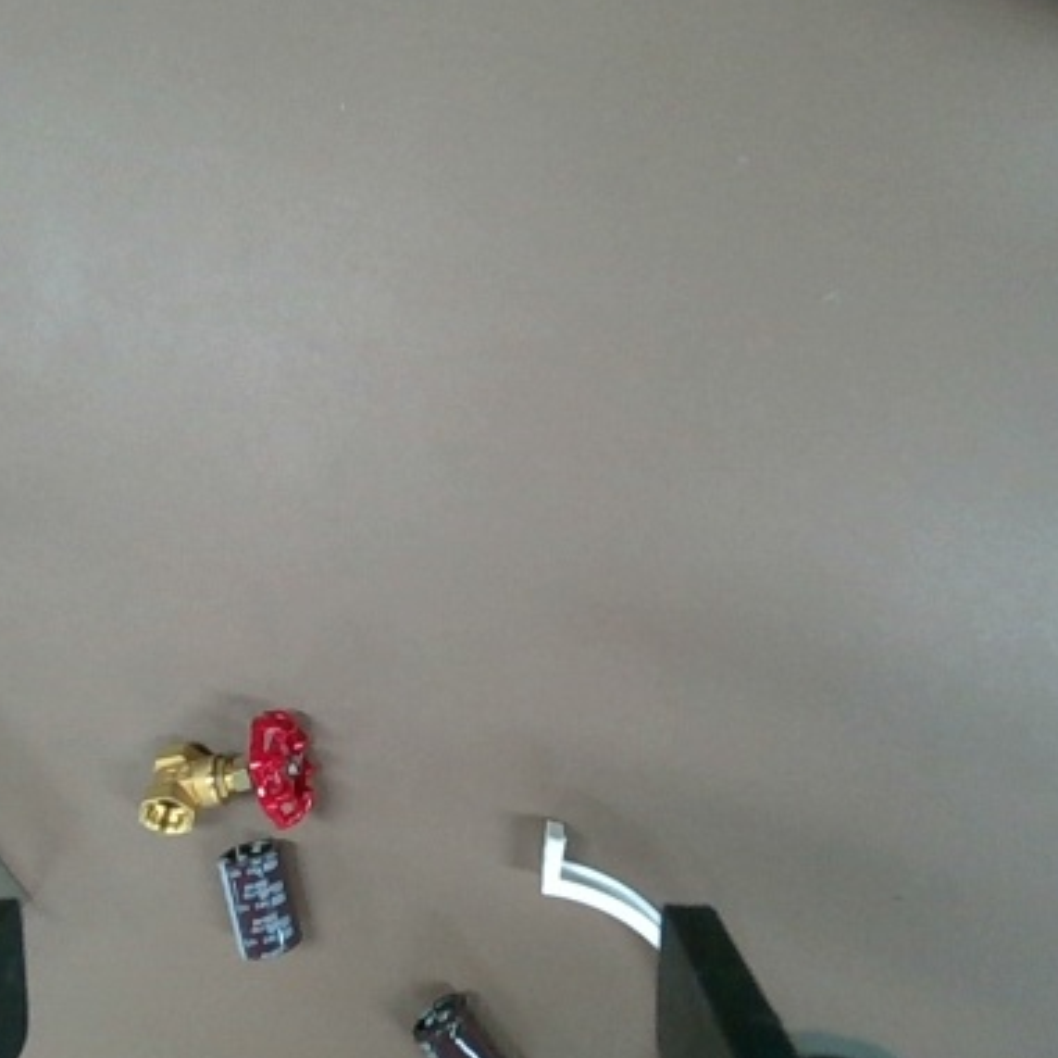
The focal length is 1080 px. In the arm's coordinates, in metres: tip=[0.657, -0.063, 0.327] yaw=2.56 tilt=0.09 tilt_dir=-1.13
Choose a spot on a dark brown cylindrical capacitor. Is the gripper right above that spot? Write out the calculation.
Dark brown cylindrical capacitor: pixel (451, 1037)
Spot straight below the gripper: (440, 659)
Offset right in the image ≈ 0.003 m
Offset up in the image ≈ -0.169 m
Image right, in the arm's axes = (cos(yaw), sin(yaw)) = (cos(2.56), sin(2.56)) = (-0.836, 0.549)
Image up, in the arm's axes = (-sin(yaw), cos(yaw)) = (-0.549, -0.836)
Move = offset right × image right + offset up × image up = 0.003 × (-0.836, 0.549) + (-0.169) × (-0.549, -0.836) = (0.090, 0.143) m
New position = tip + move = (0.657, -0.063) + (0.090, 0.143) = (0.747, 0.080) m
Length of the move = √(0.090² + 0.143²) = 0.169 m
Lined up (within 0.02 m)? 0.169 ≥ 0.02, so no
